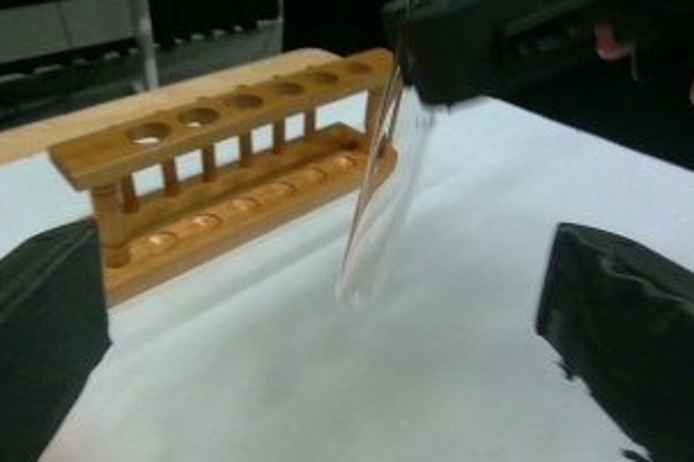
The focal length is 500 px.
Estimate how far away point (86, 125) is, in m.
0.481
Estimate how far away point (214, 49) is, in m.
2.379
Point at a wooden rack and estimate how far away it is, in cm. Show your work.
Pixel: (168, 228)
Edges: (217, 98), (270, 228)
Size in pixels = √((270 - 217)² + (228 - 98)²) = 140 px
True size ≈ 8.9 cm
Distance = focal length · true size / size in pixels = 500 · 8.9 / 140 = 31.8 cm
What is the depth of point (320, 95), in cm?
29.8
